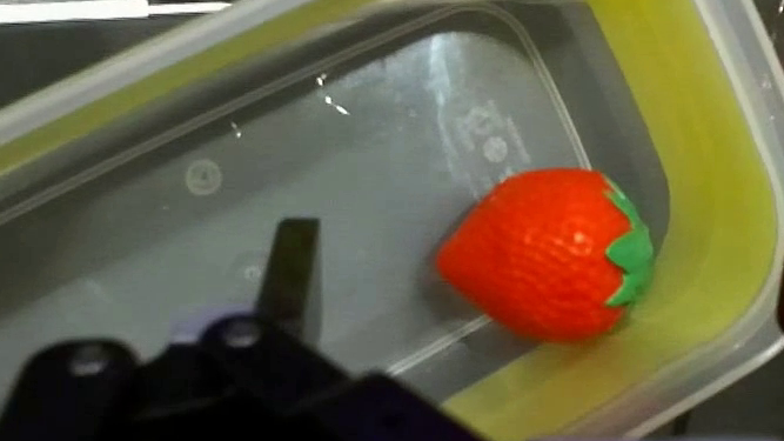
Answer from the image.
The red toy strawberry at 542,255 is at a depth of 0.197 meters.
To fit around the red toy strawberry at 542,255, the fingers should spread 0.042 meters.
